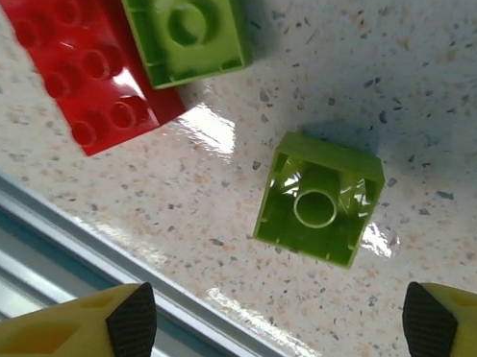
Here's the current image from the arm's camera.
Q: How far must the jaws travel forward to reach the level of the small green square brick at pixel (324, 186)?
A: Approx. 2.7 cm
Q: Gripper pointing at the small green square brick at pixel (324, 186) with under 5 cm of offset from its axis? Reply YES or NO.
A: YES
